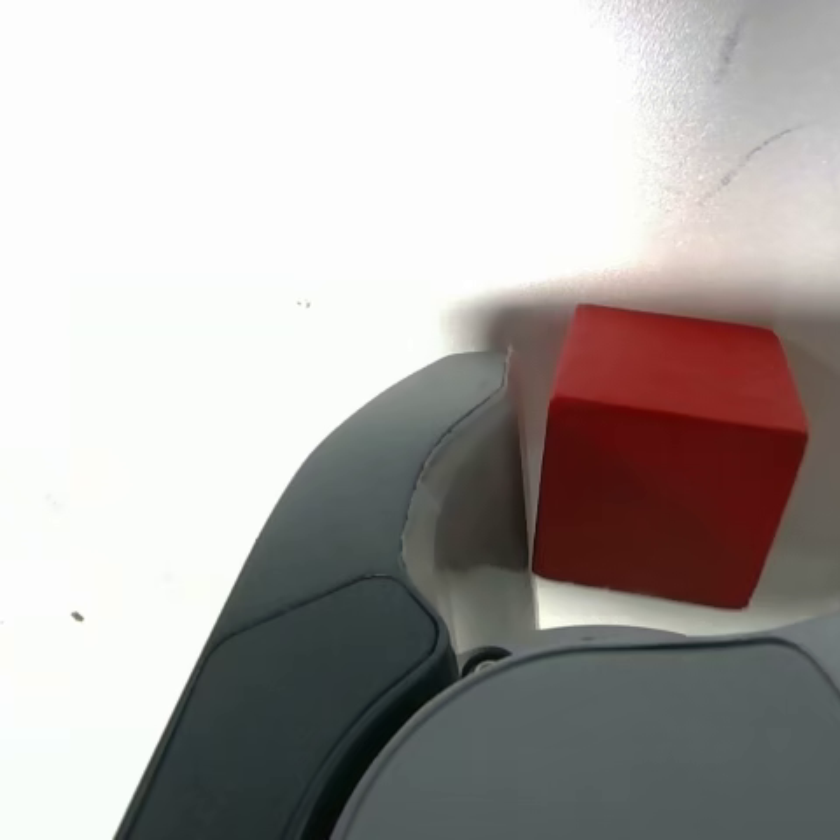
The red cube at pixel [676, 433] measures 0.039 metres across.
